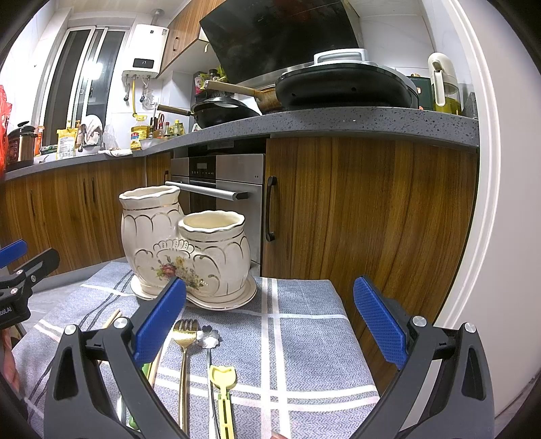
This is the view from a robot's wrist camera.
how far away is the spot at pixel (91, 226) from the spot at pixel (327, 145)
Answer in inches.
53.1 inches
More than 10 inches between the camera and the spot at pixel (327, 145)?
yes
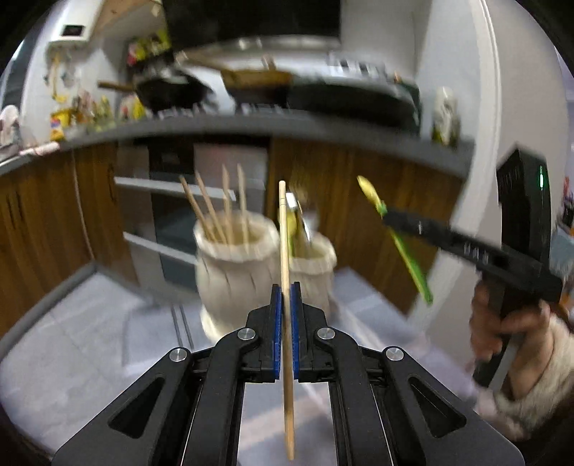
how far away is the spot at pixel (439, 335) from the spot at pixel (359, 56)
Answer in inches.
43.5 inches
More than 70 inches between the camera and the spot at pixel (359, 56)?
no
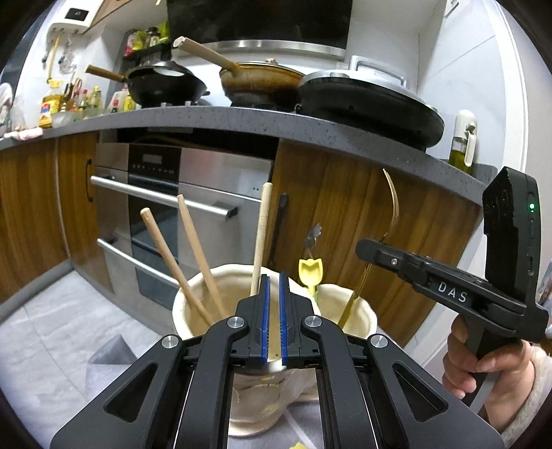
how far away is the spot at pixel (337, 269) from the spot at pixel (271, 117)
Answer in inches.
12.1 inches
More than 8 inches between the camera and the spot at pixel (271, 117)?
yes
